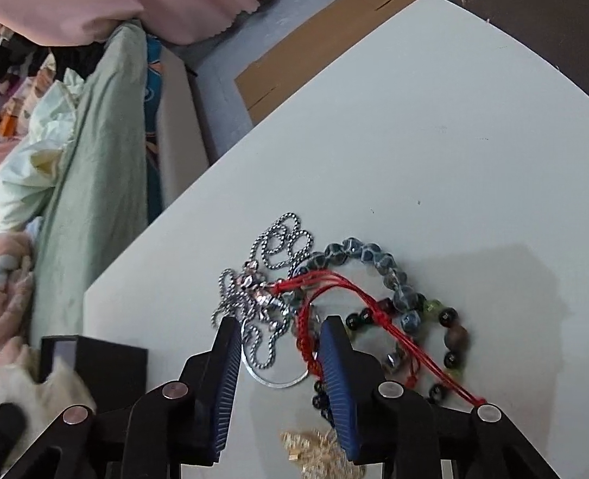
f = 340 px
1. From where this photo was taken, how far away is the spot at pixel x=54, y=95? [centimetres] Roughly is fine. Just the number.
80
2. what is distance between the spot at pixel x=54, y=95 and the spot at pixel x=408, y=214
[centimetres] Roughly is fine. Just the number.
115
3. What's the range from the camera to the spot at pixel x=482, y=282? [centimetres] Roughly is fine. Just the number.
12
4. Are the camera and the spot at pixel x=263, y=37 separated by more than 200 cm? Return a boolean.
false
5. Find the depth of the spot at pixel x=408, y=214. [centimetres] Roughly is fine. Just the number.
14
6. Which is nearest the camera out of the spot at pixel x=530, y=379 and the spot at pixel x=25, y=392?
spot at pixel x=530, y=379
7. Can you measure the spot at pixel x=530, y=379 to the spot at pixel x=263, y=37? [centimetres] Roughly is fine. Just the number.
140
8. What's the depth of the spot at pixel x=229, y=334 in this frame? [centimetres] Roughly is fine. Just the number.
10
